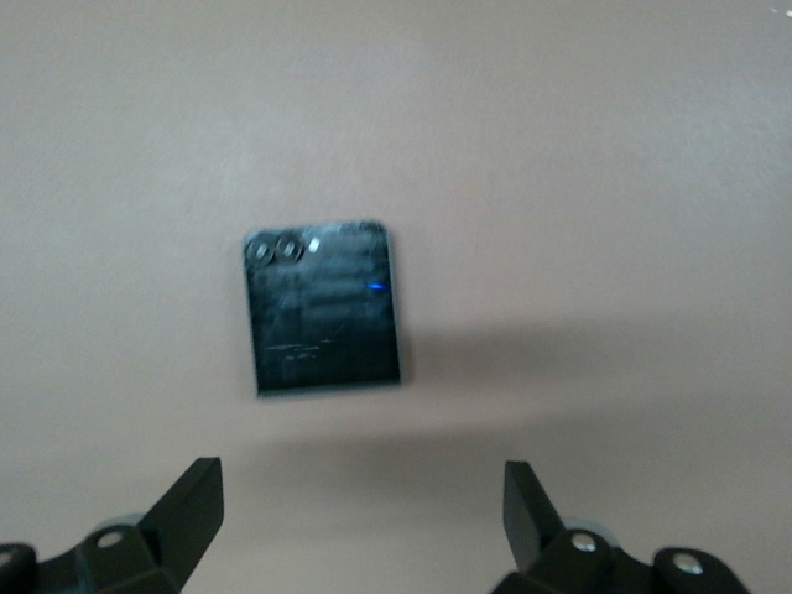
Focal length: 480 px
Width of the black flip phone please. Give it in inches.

2.8 inches

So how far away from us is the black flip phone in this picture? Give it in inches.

9.4 inches

